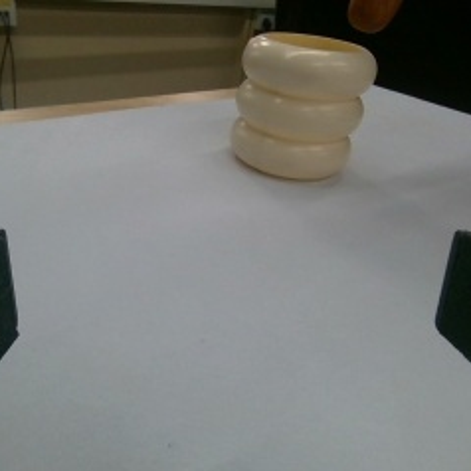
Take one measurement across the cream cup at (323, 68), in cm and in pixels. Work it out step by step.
Actual size ≈ 9.7 cm
Edges: (244, 57), (374, 76)
Size in pixels = √((374 - 244)² + (76 - 57)²) = 131 px
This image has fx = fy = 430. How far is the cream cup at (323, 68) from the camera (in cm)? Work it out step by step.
Depth = focal length × actual size / size in pixels = 430 × 9.7 / 131 = 31.8 cm
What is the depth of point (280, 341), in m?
0.203
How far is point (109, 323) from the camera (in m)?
0.204
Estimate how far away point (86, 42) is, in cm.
151.0
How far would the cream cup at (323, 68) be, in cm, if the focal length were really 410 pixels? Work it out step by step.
Depth = focal length × actual size / size in pixels = 410 × 9.7 / 131 = 30.4 cm
